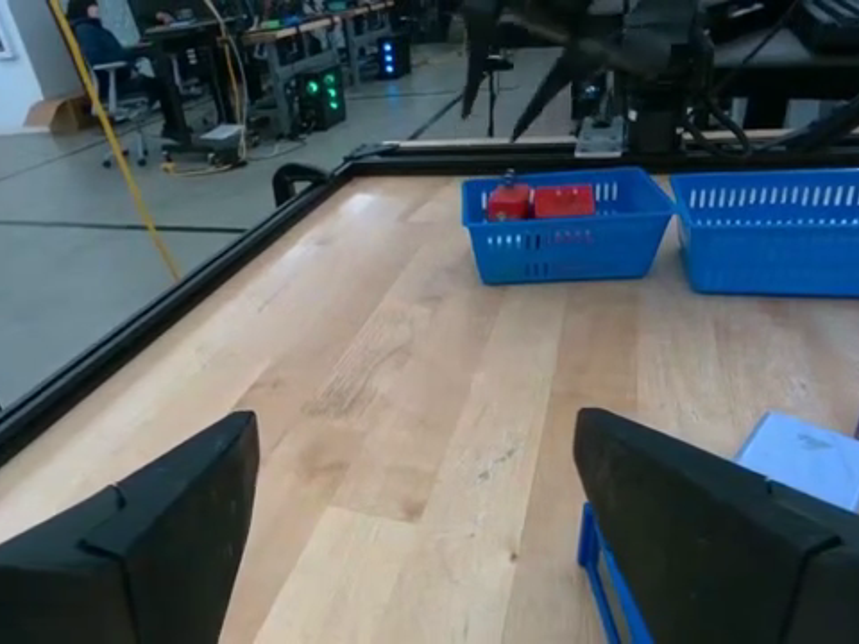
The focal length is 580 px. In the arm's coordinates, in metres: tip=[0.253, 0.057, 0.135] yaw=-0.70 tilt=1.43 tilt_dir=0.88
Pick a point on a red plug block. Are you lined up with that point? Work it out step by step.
Red plug block: at (561, 199)
Where the gripper would land if it went straight down: below the picture
Offset right in the picture ~ 0.142 m
Offset up in the picture ~ 0.371 m
Picture right, in the arm's axes = (cos(yaw), sin(yaw)) = (cos(-0.70), sin(-0.70)) = (0.765, -0.644)
Picture up, in the arm's axes = (-sin(yaw), cos(yaw)) = (0.644, 0.765)
Move = offset right * picture right + offset up * picture up = 0.142 * (0.765, -0.644) + 0.371 * (0.644, 0.765) = (0.348, 0.192) m
Goal = tip + move = (0.253, 0.057) + (0.348, 0.192) = (0.601, 0.249) m
Distance to move = sqrt(0.348**2 + 0.192**2) = 0.397 m
Lined up (within 0.02 m)? 0.397 >= 0.02, so no
